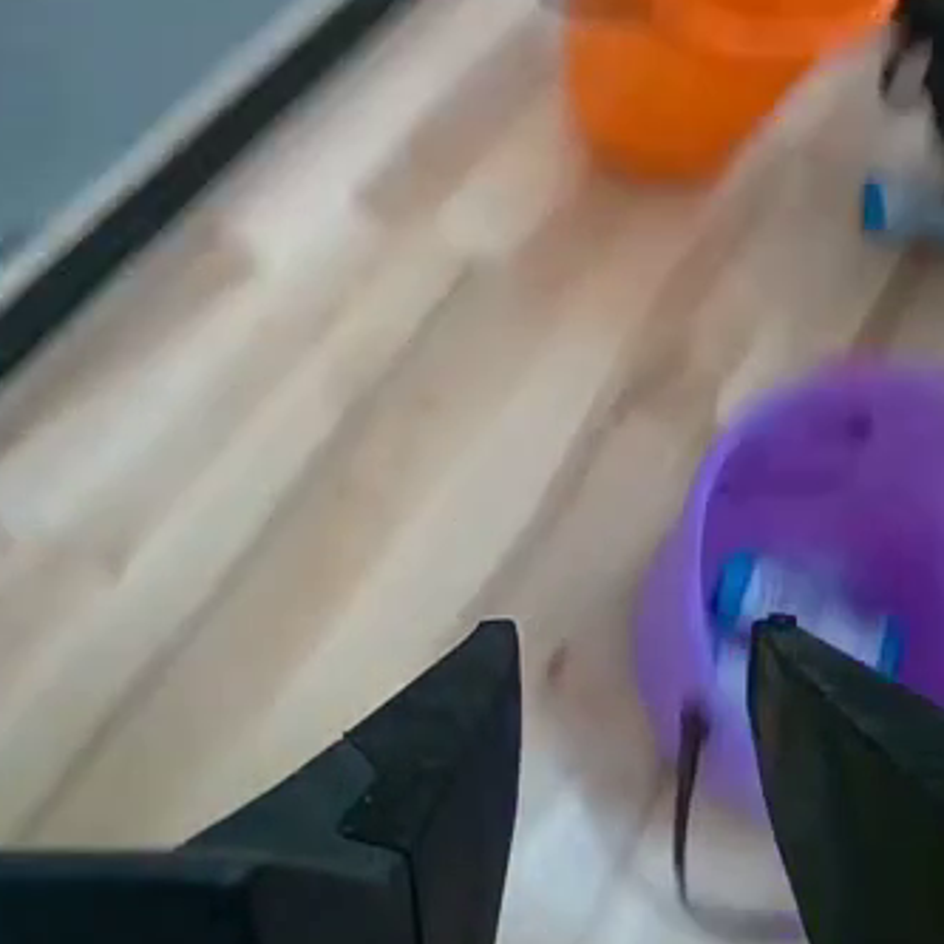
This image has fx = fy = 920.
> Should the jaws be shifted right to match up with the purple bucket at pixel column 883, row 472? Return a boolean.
true
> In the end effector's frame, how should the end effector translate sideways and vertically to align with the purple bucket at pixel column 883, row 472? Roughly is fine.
right by 13 centimetres, then down by 7 centimetres
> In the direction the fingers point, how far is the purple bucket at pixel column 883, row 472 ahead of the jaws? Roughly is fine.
approximately 28 centimetres
